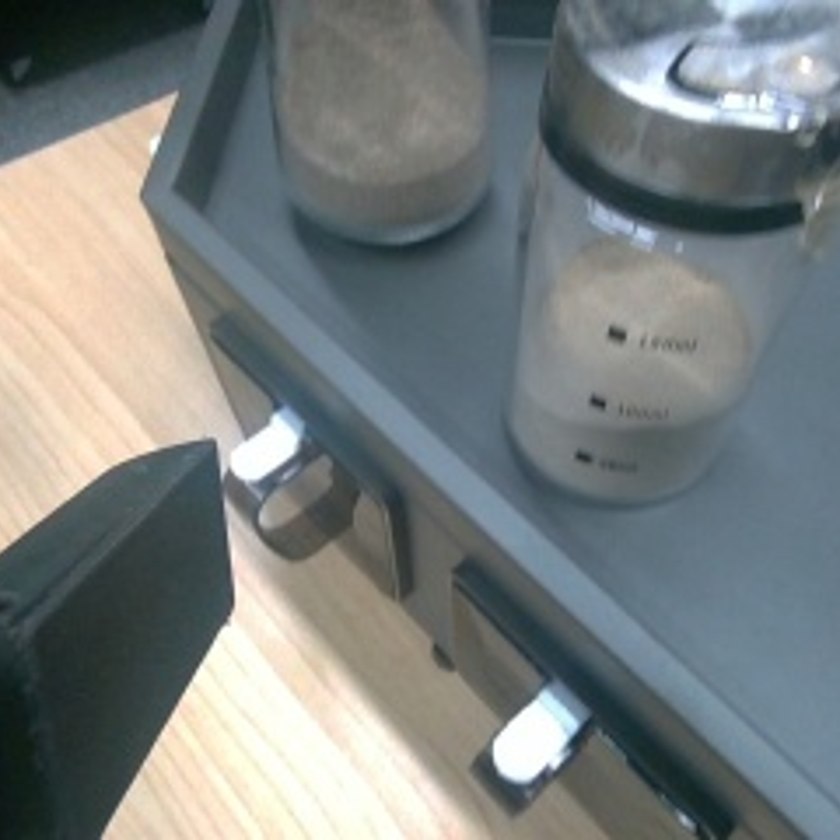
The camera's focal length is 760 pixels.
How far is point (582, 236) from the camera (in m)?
0.128
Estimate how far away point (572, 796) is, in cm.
25.3
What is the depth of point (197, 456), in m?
0.087
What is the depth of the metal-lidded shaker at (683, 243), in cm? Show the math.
Real size ≈ 5.1 cm
Opposite edges: (521, 219), (808, 263)
Size in the image = √((808 - 521)² + (263 - 219)²) = 290 px
Distance = focal length · real size / size in the image = 760 · 5.1 / 290 = 13.4 cm
